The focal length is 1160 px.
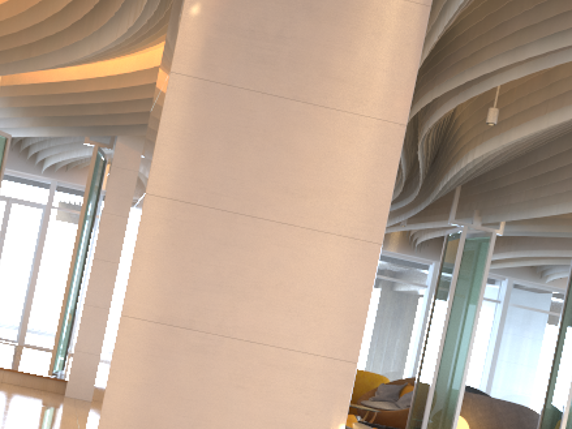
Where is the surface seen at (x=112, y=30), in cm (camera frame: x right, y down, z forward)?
(-149, -157, 1002)

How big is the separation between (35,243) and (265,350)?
57.0 ft

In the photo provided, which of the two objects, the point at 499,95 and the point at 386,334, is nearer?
the point at 499,95

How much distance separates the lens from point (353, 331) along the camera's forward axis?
5.97 m

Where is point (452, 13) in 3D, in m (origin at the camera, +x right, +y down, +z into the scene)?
(1.03, -1.24, 7.51)

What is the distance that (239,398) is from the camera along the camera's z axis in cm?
583

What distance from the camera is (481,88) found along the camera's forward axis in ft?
30.7

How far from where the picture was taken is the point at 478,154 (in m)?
11.9

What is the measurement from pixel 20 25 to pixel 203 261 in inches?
246

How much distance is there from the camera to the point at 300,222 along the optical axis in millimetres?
5960

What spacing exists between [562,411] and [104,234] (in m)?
7.02

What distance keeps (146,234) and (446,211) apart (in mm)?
12355

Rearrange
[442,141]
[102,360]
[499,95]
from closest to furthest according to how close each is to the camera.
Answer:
[102,360] < [499,95] < [442,141]

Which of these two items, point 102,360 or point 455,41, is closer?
point 102,360

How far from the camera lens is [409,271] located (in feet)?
78.8

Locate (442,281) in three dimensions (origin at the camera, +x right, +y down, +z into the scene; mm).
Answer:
(2269, 984, 17134)

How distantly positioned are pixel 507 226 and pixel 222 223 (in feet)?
38.6

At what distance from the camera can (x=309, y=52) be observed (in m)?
6.03

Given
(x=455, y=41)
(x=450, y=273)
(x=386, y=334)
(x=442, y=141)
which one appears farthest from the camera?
(x=386, y=334)

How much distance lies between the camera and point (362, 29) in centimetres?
609

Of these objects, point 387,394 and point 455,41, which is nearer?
point 455,41

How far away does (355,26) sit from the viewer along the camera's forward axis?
20.0 ft

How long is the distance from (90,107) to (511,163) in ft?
17.6
